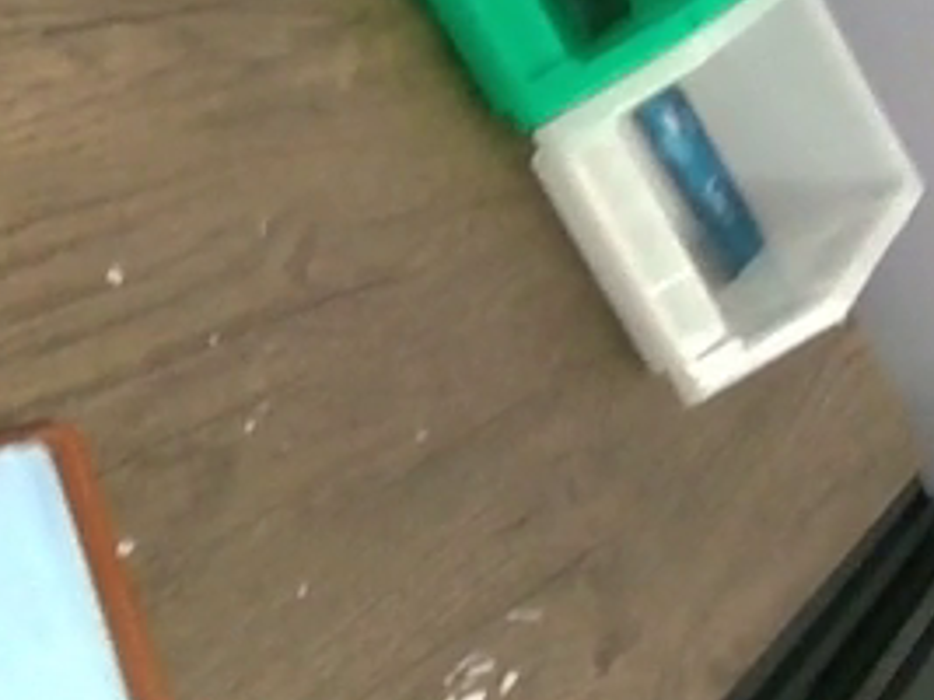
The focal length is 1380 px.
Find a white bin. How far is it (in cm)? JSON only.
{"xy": [774, 85], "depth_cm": 62.9}
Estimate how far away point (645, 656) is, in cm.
49.2
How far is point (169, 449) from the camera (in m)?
0.377
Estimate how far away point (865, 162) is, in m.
0.622
